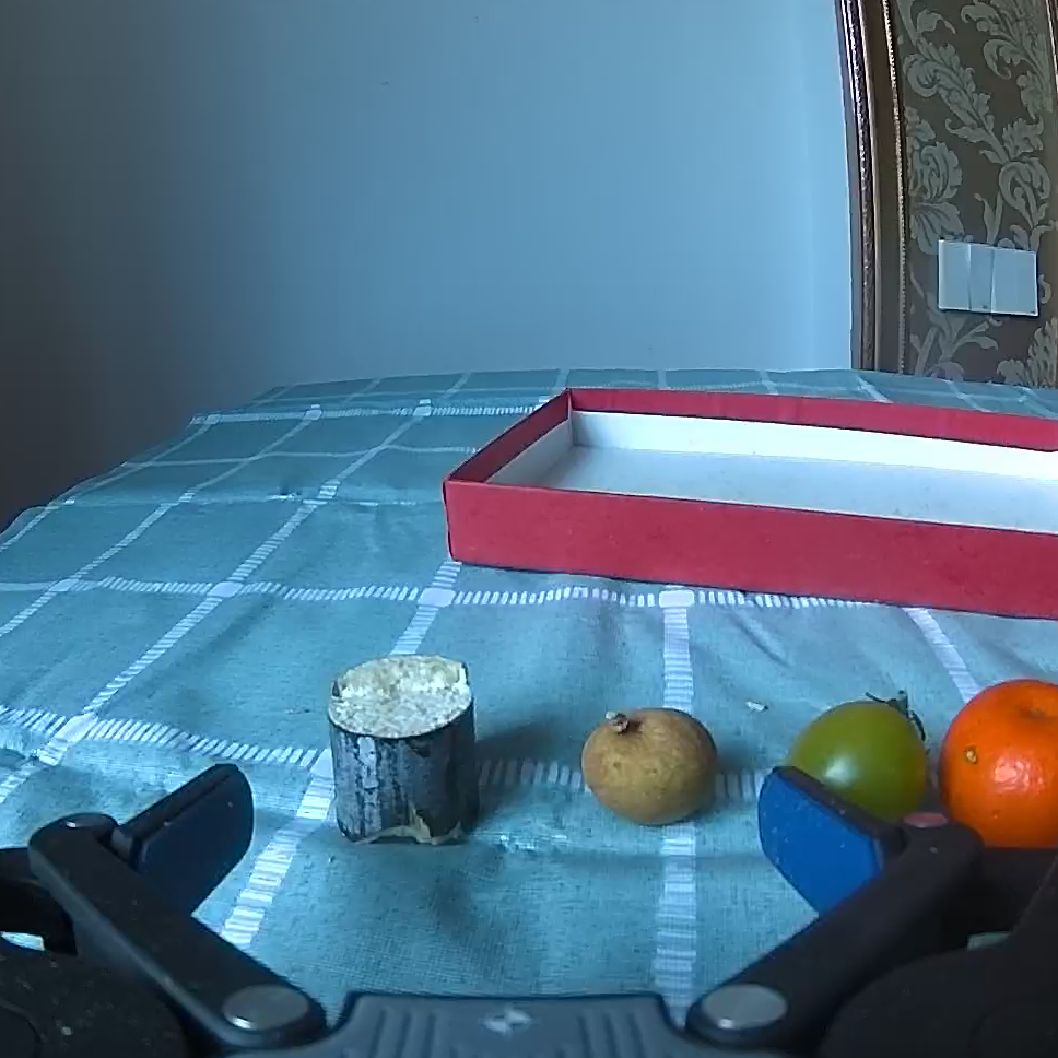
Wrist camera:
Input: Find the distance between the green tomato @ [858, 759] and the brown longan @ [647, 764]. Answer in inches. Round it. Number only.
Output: 2
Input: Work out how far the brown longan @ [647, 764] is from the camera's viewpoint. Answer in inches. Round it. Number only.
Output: 7
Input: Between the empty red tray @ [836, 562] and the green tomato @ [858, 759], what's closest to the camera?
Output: green tomato
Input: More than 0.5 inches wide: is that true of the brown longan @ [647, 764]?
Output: yes
